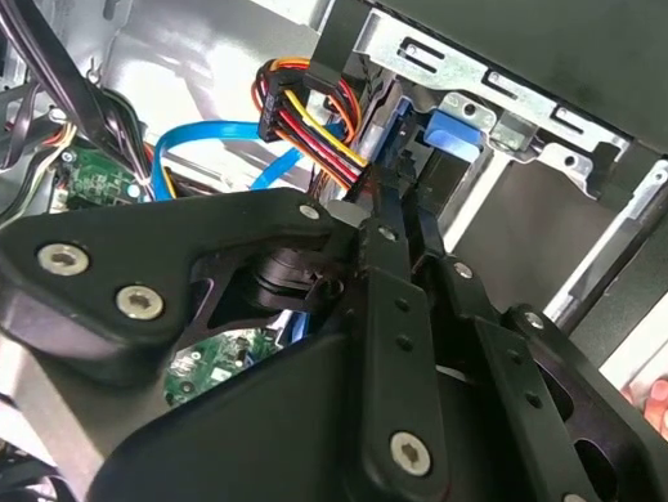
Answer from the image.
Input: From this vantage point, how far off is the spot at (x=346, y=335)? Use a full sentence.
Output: The z-distance from the camera to the spot at (x=346, y=335) is 9.0 centimeters.
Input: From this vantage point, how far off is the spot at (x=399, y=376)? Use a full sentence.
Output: The z-distance from the camera to the spot at (x=399, y=376) is 7.7 centimeters.
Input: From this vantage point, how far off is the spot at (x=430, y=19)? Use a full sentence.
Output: The z-distance from the camera to the spot at (x=430, y=19) is 12.3 centimeters.
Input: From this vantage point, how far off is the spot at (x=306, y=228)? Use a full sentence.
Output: The z-distance from the camera to the spot at (x=306, y=228) is 10.9 centimeters.
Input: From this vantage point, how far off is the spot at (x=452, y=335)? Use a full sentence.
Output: The z-distance from the camera to the spot at (x=452, y=335) is 10.9 centimeters.
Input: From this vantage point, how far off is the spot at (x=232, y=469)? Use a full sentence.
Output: The z-distance from the camera to the spot at (x=232, y=469) is 6.2 centimeters.
